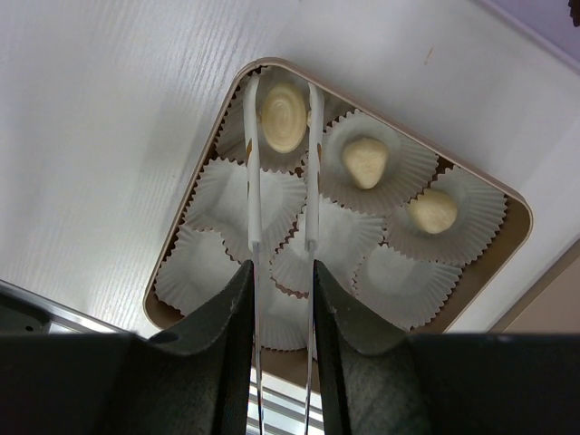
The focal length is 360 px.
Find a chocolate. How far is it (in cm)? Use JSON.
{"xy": [364, 163], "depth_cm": 22.6}
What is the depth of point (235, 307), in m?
0.096
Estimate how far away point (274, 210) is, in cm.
25.7
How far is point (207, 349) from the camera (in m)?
0.064
